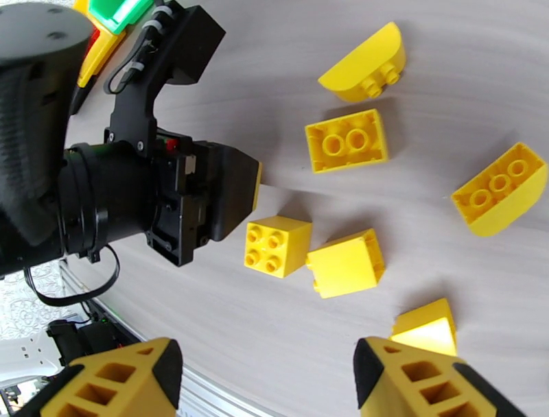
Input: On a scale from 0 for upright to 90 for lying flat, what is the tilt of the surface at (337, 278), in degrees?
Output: 88
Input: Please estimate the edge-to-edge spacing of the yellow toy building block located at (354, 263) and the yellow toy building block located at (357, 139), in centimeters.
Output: 4.0
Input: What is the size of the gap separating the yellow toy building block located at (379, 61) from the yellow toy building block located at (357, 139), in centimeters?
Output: 1.0
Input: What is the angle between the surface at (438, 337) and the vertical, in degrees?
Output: 89
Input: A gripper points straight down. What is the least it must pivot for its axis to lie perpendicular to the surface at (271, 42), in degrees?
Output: 0
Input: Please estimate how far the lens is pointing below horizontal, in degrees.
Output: 59
